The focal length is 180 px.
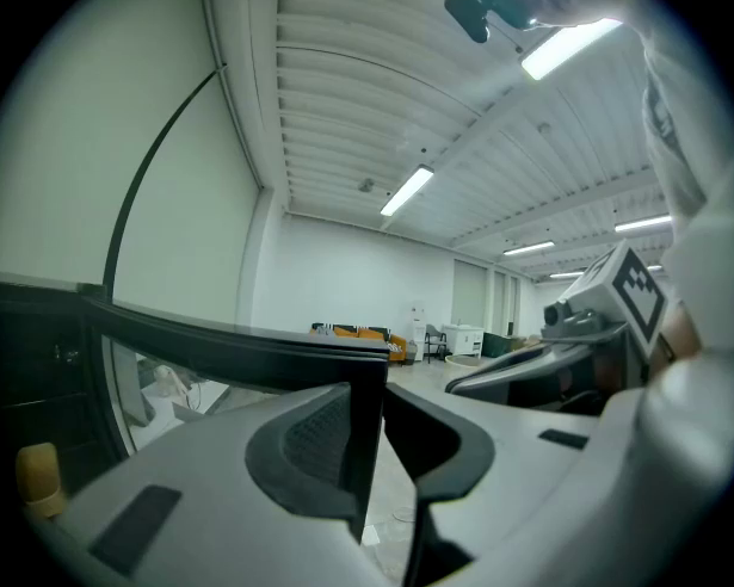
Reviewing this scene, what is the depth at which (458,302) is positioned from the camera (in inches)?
185.73

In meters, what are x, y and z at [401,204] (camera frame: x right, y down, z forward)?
(0.508, -1.309, 2.471)

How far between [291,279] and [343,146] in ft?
8.015

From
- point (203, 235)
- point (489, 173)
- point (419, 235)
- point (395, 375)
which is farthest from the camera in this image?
point (419, 235)

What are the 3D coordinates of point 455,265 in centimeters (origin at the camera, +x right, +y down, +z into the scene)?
(247.5, -79.1, 473.4)

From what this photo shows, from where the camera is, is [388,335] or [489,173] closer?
[489,173]

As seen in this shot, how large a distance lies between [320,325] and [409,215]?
286.4cm

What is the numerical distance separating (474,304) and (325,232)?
4.598 m

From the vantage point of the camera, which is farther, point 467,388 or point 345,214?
point 345,214

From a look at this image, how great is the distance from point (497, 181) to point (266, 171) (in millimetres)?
3151

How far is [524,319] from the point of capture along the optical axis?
519.5cm

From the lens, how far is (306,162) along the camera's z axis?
2.162 metres

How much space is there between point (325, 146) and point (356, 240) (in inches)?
82.43

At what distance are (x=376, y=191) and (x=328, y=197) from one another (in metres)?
0.911

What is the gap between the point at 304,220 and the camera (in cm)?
346.0

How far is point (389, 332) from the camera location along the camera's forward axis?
3931 millimetres

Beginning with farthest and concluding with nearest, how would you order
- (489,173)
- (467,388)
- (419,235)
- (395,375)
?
(419,235) > (395,375) > (489,173) > (467,388)

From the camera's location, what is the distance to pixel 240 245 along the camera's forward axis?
2.013m

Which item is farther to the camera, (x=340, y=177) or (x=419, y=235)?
(x=419, y=235)

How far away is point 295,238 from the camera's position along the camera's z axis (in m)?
3.383

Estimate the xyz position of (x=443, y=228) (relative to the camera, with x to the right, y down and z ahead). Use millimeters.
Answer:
(1759, -1506, 3851)

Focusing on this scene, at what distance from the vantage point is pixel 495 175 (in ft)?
6.257

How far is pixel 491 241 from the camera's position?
397.8 centimetres
